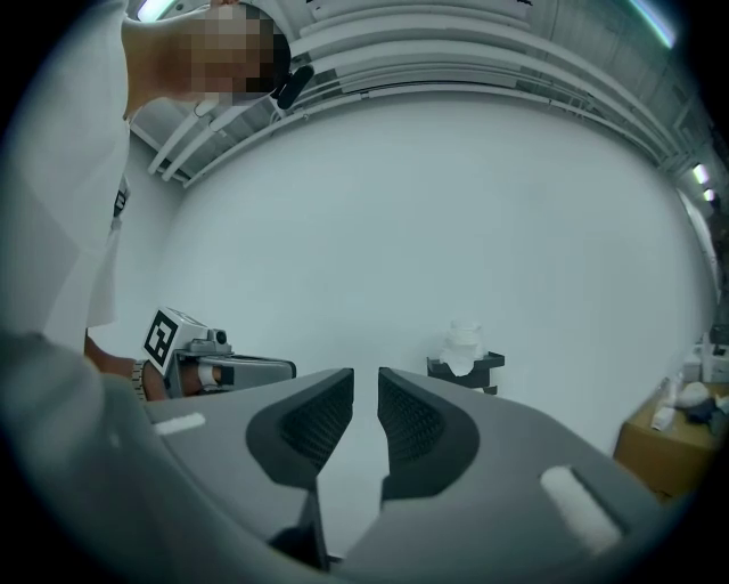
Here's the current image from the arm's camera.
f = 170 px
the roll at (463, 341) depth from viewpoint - 0.326 meters
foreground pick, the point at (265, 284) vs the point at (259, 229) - the point at (265, 284)
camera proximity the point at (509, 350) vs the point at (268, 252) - the point at (509, 350)
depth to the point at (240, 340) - 0.581 meters
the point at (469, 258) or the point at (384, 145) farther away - the point at (384, 145)
